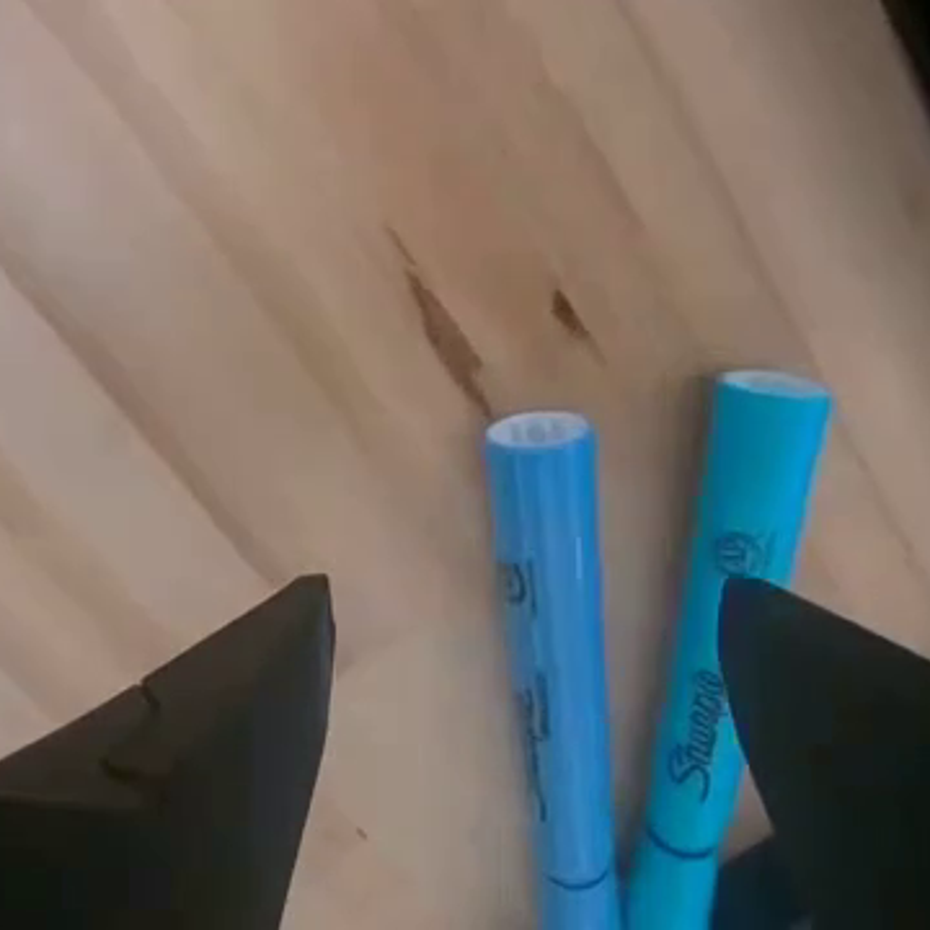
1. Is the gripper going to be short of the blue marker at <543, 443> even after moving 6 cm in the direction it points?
no
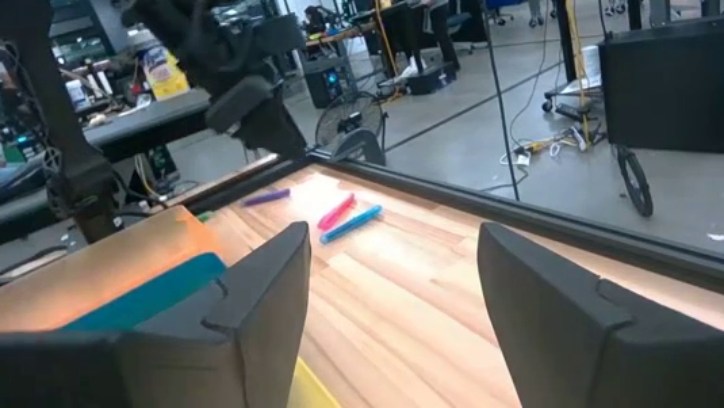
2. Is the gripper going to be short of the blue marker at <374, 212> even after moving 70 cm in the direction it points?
no
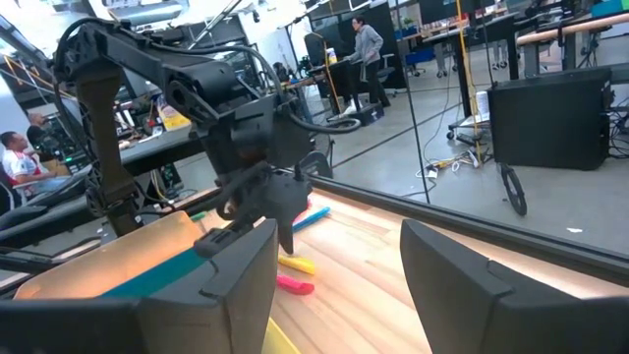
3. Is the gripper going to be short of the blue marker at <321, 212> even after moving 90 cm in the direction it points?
no
